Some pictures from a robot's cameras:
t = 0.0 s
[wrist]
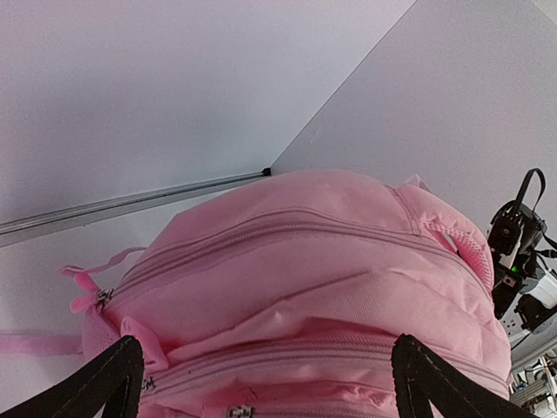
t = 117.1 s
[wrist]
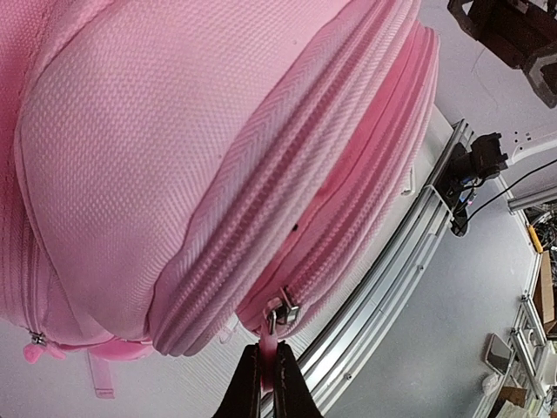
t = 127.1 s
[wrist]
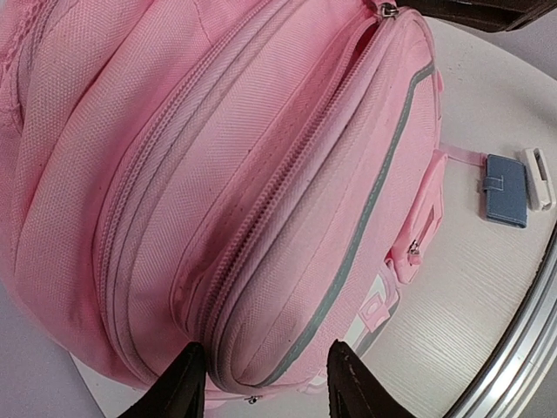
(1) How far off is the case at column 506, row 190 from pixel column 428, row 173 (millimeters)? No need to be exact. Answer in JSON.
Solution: {"estimate_mm": 249}
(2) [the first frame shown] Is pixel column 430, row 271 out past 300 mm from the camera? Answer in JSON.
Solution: {"estimate": false}
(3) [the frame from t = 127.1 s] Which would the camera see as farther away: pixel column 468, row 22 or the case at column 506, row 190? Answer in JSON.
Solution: {"estimate": "case at column 506, row 190"}
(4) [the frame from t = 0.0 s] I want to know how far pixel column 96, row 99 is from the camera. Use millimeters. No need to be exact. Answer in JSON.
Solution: {"estimate_mm": 327}
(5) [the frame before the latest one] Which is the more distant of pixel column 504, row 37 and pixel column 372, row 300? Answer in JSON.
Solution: {"estimate": "pixel column 372, row 300"}
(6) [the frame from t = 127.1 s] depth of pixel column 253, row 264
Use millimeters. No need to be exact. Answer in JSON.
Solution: {"estimate_mm": 85}
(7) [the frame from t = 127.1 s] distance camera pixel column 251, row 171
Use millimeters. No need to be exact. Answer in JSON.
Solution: {"estimate_mm": 94}
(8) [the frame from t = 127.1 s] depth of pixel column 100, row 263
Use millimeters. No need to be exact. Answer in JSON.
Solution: {"estimate_mm": 77}
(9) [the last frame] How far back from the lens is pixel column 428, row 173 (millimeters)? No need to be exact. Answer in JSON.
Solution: {"estimate_mm": 222}
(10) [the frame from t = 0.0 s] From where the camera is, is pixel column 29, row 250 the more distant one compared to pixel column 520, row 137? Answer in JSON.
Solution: {"estimate": false}
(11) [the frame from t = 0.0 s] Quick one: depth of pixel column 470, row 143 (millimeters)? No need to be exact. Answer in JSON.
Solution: {"estimate_mm": 664}
